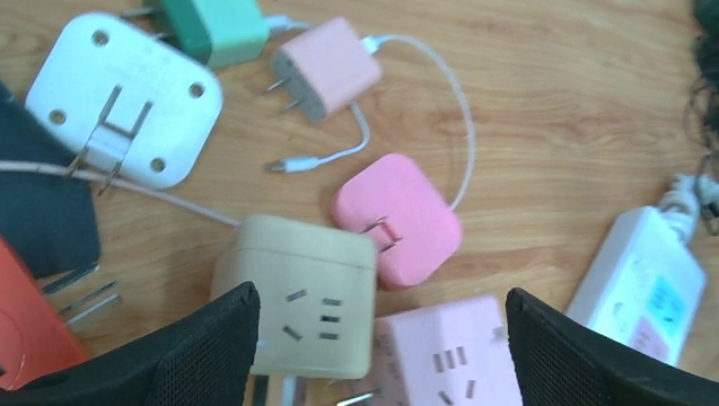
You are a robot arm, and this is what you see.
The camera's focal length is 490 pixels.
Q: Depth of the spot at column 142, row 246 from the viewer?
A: 21.4 centimetres
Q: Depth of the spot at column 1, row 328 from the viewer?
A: 13.4 centimetres
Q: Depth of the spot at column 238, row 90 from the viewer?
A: 25.7 centimetres
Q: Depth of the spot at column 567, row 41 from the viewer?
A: 41.4 centimetres
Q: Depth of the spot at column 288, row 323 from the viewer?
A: 17.4 centimetres
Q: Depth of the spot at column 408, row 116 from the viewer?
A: 30.6 centimetres
